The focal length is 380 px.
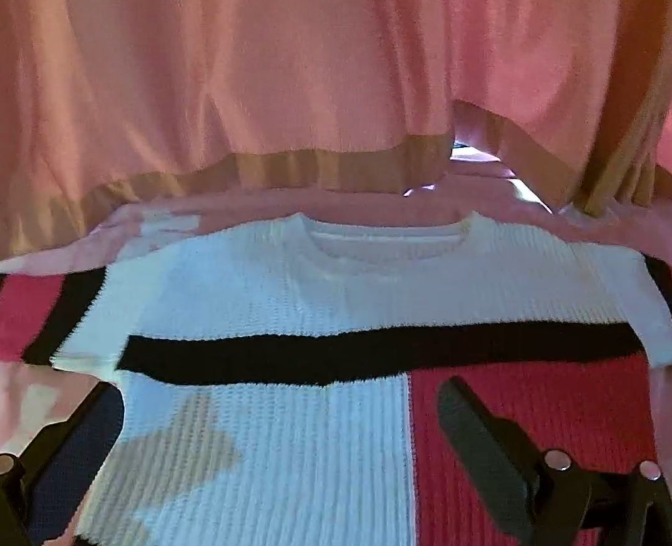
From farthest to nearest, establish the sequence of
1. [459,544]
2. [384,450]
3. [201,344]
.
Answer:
[201,344] > [384,450] > [459,544]

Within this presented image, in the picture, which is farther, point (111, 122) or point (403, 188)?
point (403, 188)

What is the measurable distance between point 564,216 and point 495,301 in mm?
206

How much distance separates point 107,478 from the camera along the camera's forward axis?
20.7 cm

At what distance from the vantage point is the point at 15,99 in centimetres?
27.1

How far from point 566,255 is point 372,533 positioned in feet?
1.106

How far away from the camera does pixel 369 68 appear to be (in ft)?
1.190

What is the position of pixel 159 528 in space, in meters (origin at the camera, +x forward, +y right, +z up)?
(0.187, -0.106, -0.166)

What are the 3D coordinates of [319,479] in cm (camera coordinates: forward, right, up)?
(22.4, -0.7, -13.3)

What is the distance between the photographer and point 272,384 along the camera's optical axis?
27.8cm

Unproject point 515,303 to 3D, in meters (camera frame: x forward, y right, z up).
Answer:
(0.335, 0.170, -0.028)

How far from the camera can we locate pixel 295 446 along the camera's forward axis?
0.795 feet

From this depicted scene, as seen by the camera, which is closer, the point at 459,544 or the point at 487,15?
the point at 459,544

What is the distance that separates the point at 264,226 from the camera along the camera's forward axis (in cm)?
41.2

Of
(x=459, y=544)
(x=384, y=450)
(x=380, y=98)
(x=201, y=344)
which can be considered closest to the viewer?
(x=459, y=544)

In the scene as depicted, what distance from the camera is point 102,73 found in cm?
29.3

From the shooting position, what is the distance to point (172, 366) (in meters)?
0.286

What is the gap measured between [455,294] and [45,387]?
0.387 m

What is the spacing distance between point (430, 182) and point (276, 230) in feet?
0.700

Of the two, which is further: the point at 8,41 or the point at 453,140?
the point at 453,140

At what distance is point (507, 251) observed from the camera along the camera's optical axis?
38.4 cm

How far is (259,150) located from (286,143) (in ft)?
0.102

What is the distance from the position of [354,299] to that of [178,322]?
0.521 feet
